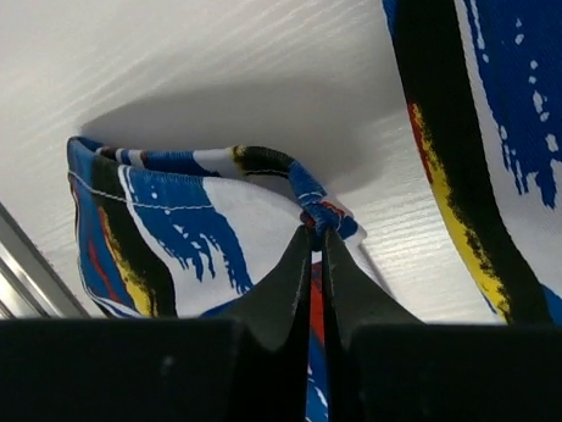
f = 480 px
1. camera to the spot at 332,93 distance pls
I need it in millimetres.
about 166 millimetres
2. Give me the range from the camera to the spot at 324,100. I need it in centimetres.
about 16.8 centimetres
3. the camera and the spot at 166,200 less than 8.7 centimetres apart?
no
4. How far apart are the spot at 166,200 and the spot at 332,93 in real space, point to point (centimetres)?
about 7.9 centimetres
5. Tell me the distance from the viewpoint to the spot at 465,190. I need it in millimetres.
about 133 millimetres
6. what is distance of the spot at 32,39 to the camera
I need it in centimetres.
about 20.1 centimetres
